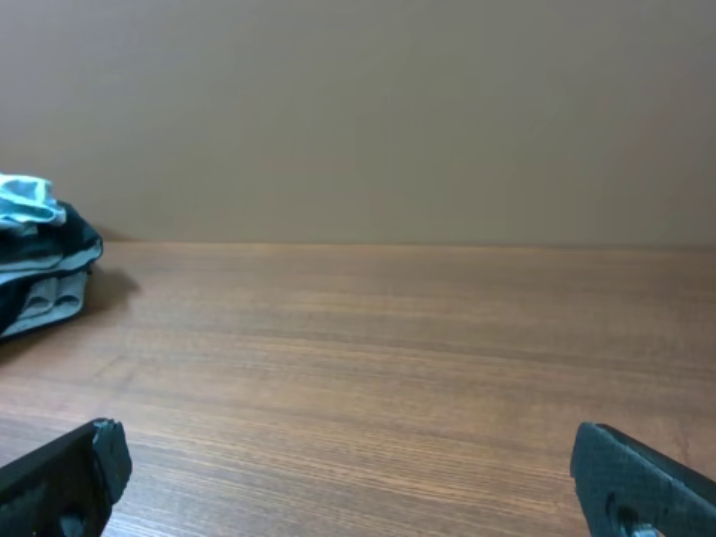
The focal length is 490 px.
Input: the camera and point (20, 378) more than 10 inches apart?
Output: Yes
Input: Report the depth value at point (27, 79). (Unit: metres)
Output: 0.690
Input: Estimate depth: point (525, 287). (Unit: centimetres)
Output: 51.0
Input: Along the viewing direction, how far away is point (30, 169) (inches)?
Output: 30.7
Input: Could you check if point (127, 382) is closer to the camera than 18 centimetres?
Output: No
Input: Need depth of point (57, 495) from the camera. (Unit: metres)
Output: 0.074
